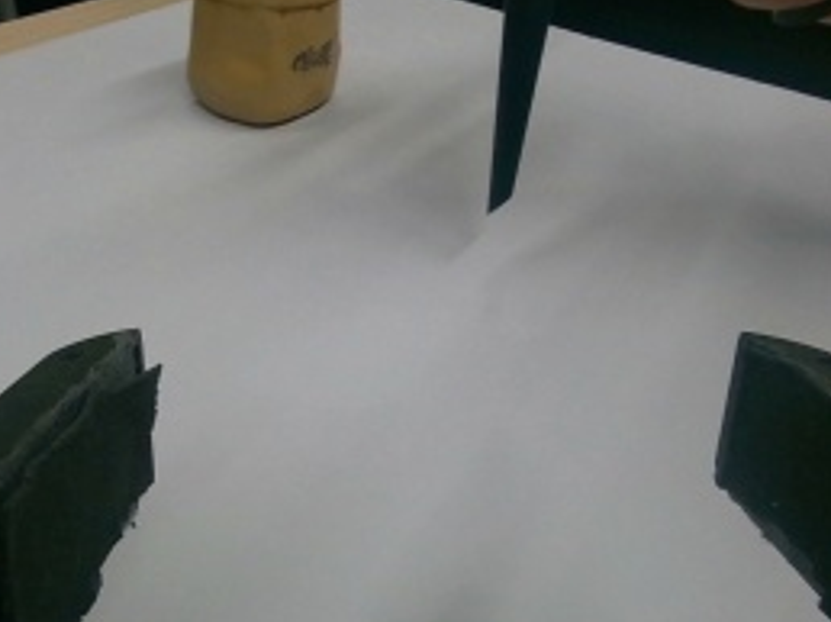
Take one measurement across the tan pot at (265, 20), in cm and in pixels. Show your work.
Physical size ≈ 7.1 cm
Edge pixels: (193, 27), (335, 34)
Size in the image = √((335 - 193)² + (34 - 27)²) = 142 px
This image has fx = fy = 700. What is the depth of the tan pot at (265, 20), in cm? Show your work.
Depth = focal length × physical size / size in the image = 700 × 7.1 / 142 = 35.0 cm
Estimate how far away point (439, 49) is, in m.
0.473
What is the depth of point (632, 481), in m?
0.221
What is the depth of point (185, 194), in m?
0.312
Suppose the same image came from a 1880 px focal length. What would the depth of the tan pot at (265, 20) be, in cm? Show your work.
Depth = focal length × physical size / size in the image = 1880 × 7.1 / 142 = 94.0 cm
